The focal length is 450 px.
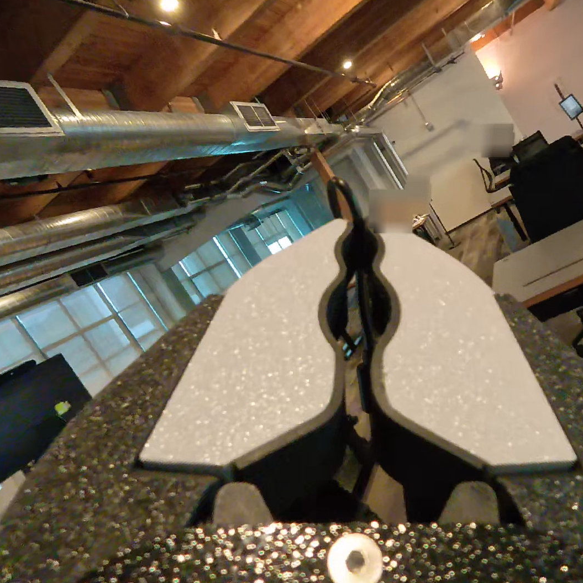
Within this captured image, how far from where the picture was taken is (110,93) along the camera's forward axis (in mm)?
4167

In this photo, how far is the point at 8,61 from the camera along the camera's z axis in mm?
2899

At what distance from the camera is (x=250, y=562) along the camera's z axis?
0.05 m

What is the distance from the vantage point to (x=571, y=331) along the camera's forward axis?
2.64 meters

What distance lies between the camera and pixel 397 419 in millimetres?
70

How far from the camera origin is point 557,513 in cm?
5.6

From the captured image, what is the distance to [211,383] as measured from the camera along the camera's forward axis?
0.263ft
